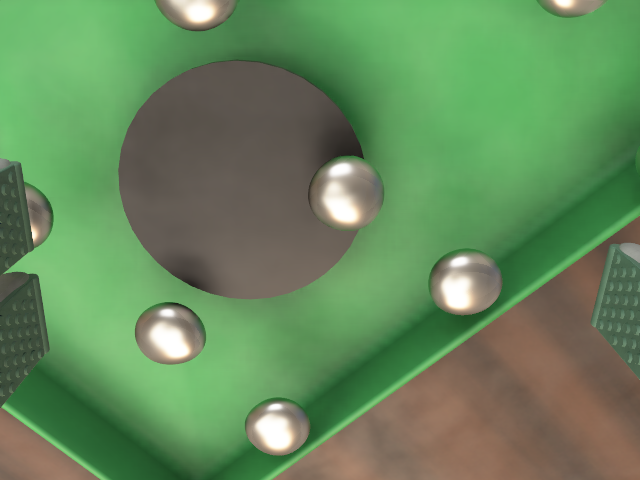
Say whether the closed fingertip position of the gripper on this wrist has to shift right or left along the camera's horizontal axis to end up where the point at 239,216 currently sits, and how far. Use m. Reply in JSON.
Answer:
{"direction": "left", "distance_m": 0.029}

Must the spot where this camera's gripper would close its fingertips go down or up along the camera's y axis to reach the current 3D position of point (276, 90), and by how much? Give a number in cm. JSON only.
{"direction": "up", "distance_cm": 6.0}

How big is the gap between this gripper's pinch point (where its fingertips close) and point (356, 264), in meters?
0.08

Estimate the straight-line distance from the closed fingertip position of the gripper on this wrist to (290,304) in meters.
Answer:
0.09

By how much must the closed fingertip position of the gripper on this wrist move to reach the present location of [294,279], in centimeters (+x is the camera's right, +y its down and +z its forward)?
(-1.0, 0.6, 5.5)

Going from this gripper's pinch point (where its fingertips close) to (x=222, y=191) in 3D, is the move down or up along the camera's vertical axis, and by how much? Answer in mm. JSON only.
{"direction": "up", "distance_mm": 27}

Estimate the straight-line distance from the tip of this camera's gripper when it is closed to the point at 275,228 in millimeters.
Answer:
52

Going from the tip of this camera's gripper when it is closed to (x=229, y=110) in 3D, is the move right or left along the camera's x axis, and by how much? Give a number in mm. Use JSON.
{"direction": "left", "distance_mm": 31}

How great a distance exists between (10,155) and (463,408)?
0.23 meters

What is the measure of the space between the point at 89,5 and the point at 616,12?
189mm

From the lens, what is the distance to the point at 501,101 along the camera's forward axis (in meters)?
0.23

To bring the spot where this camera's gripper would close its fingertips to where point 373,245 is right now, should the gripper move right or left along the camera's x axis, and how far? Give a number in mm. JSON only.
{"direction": "right", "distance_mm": 23}

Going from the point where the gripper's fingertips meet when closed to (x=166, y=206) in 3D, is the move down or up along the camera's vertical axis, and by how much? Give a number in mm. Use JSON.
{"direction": "up", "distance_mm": 22}

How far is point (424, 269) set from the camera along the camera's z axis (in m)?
0.26

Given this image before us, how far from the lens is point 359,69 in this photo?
0.22m

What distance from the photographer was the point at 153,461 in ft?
0.94

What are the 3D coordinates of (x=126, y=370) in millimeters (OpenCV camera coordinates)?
(-89, 60, 275)

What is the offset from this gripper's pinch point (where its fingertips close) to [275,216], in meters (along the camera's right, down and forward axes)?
(-0.016, -0.018, 0.045)

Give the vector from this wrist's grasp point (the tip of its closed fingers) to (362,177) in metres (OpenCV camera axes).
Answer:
(0.014, -0.030, 0.018)

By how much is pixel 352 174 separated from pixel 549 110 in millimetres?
90
